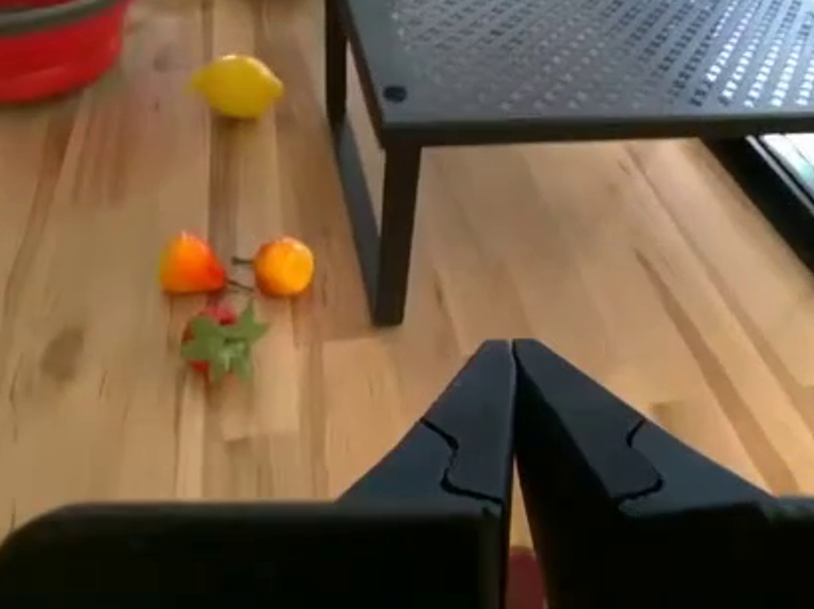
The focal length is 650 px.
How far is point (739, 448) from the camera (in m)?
0.34
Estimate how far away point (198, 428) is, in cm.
29.9
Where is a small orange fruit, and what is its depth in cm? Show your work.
Location: (283, 257)
Edge pixels: (253, 266), (313, 266)
Size in pixels = 313 - 253 = 60 px
Physical size: about 3.1 cm
Depth = focal length * physical size / size in pixels = 650 * 3.1 / 60 = 33.6 cm
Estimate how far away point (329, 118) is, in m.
0.48
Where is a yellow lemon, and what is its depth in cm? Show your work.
Location: (235, 82)
Edge pixels: (214, 62), (263, 111)
Size in pixels = sqrt((263 - 214)^2 + (111 - 62)^2) = 69 px
Physical size: about 4.4 cm
Depth = focal length * physical size / size in pixels = 650 * 4.4 / 69 = 41.4 cm
